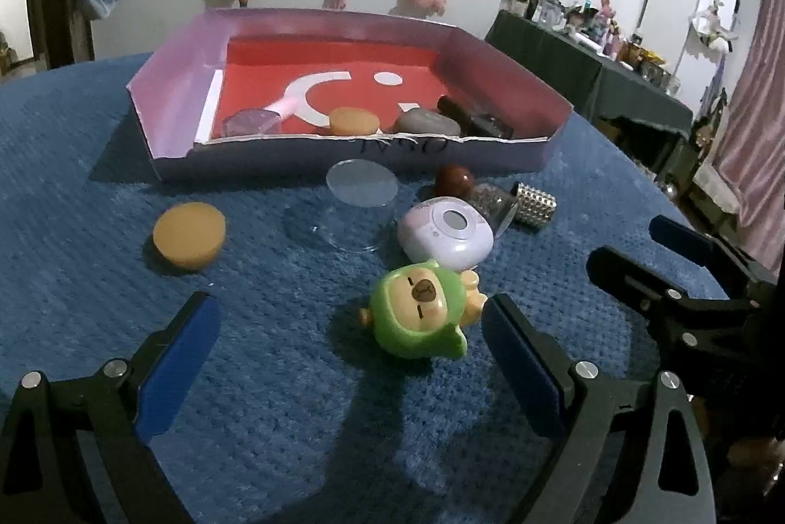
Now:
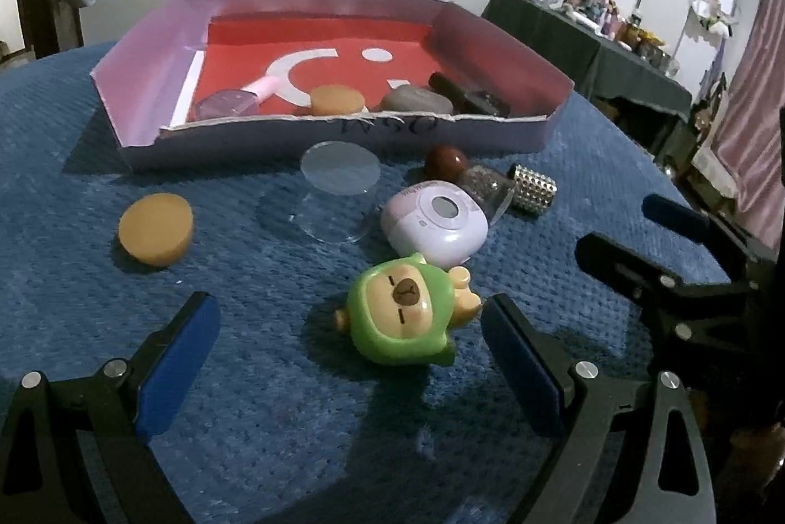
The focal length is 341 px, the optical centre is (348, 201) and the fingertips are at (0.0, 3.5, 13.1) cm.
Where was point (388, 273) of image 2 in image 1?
[407, 275]
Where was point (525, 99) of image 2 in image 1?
[527, 121]
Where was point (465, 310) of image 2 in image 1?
[475, 308]
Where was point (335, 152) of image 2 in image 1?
[357, 168]
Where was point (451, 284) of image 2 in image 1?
[463, 285]
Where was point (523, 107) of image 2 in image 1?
[525, 130]
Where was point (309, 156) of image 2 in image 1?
[333, 172]
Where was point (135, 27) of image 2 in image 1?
[163, 46]
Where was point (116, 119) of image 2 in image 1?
[148, 132]
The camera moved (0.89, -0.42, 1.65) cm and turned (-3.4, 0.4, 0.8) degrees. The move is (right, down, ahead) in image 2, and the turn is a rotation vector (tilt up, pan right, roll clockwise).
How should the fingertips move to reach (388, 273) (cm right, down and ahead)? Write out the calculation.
Same point in image 1: (407, 275)
Lens distortion: small
Corrected for the turn = (407, 275) rotated by (3.4, -0.4, -0.8) degrees = (405, 253)
Shift in y = 253 − 273 = -20 px
Pixels from centre = 253 − 201 = 52 px
Depth = (focal length × move down − pixels from centre × move ahead) ÷ shift = (341 × (-0.42) − 52 × 1.65) ÷ (-20) = (-143.22 − 85.8) ÷ (-20) = -229.02 ÷ (-20) = 11.5 cm
Right of the camera = (x − centre x) × depth ÷ focal length = (388 − 348) × 11.5 ÷ 341 = 1.3 cm
Down from the camera = (y − centre y) × depth ÷ focal length = (273 − 201) × 11.5 ÷ 341 = 2.4 cm
From the fingertips = (right, down, depth) − fingertips = (1.3, 2.4, 11.5) − (0.0, 3.5, 13.1) = (1.3, -1.1, -1.6) cm
Between the fingers? maybe
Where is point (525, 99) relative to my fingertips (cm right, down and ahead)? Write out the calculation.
Same point in image 1: (527, 121)
Lens distortion: too large to triangulate
Estimated depth ≈ 26.6 cm
Right of the camera ≈ 15.8 cm
Down from the camera ≈ -9.1 cm
From the fingertips = (right, down, depth) − fingertips = (15.8, -9.1, 26.6) − (0.0, 3.5, 13.1) = (15.8, -12.6, 13.5) cm
Between the fingers? no
